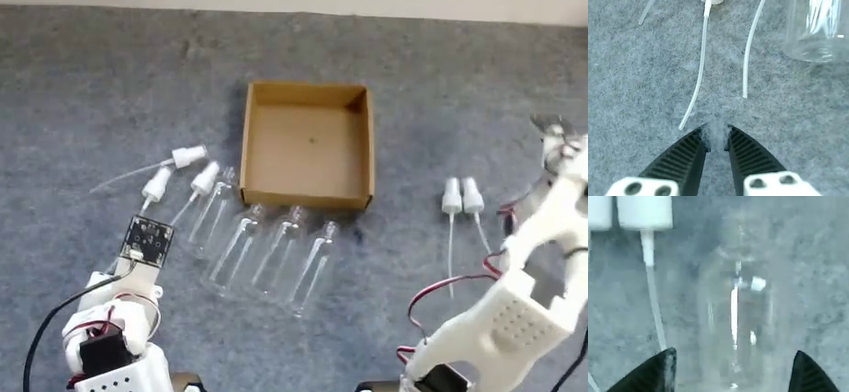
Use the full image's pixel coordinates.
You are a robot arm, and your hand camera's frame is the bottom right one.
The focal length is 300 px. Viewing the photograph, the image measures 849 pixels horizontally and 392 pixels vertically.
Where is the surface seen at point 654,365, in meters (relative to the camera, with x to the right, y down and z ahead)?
(-0.024, 0.027, 0.112)

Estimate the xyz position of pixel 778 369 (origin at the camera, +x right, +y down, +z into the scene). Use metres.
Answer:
(0.036, 0.045, 0.178)

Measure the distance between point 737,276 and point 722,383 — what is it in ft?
0.235

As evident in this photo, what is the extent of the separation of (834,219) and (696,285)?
7.3cm

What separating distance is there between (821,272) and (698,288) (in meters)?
0.062

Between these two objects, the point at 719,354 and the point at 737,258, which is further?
the point at 719,354

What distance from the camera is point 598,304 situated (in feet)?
0.531

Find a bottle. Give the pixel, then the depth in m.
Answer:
(736, 323), 0.165 m

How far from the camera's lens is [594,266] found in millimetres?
152

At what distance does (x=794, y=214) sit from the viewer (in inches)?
5.52

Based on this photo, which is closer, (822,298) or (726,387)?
(822,298)

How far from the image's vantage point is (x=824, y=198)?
137mm

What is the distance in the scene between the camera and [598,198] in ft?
0.432

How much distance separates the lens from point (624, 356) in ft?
0.577

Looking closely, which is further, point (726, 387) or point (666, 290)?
point (726, 387)

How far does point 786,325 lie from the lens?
0.542ft

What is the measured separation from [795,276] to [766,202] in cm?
4.0

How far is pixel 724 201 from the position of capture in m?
0.138
